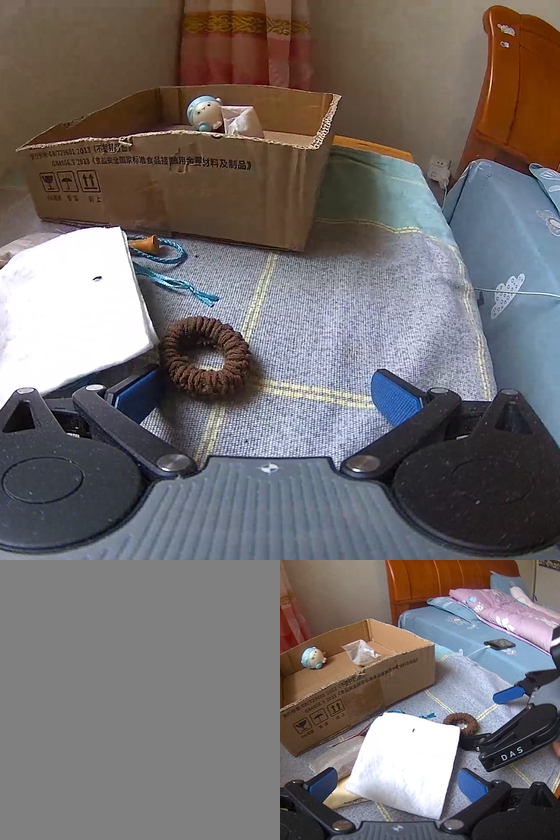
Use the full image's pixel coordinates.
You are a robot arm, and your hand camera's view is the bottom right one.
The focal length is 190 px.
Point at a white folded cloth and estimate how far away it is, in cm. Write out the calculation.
Position in the image: (407, 764)
Edges: (359, 751), (451, 774)
Size in the image = sqrt((451 - 359)^2 + (774 - 751)^2) = 95 px
Real size: about 9.5 cm
Distance from the camera = focal length * real size / size in the image = 190 * 9.5 / 95 = 19.0 cm
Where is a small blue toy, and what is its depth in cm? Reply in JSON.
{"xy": [312, 657], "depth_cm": 34.8}
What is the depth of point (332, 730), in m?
0.24
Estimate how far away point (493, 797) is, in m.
0.07
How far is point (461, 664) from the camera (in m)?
0.34
